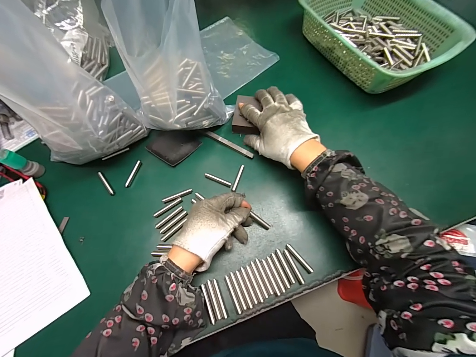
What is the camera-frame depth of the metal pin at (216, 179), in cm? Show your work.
Edge pixels: (204, 174), (231, 186)
Actual span across the view ≈ 4.9 cm
Span in the image = sqrt((231 - 204)^2 + (186 - 174)^2) = 30 px
Focal length ≈ 210 px
Distance = focal length * actual span / span in the image = 210 * 4.9 / 30 = 34.3 cm
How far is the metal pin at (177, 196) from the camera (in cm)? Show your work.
Edge pixels: (162, 201), (192, 190)
Actual span across the view ≈ 5.1 cm
Span in the image = sqrt((192 - 162)^2 + (201 - 190)^2) = 32 px
Distance = focal length * actual span / span in the image = 210 * 5.1 / 32 = 33.5 cm
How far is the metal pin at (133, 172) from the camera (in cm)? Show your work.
Edge pixels: (140, 160), (125, 187)
Actual span across the view ≈ 5.2 cm
Span in the image = sqrt((140 - 125)^2 + (187 - 160)^2) = 31 px
Distance = focal length * actual span / span in the image = 210 * 5.2 / 31 = 35.2 cm
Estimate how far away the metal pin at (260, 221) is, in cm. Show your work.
Edge pixels: (250, 212), (269, 228)
Actual span across the view ≈ 3.8 cm
Span in the image = sqrt((269 - 250)^2 + (228 - 212)^2) = 25 px
Distance = focal length * actual span / span in the image = 210 * 3.8 / 25 = 31.9 cm
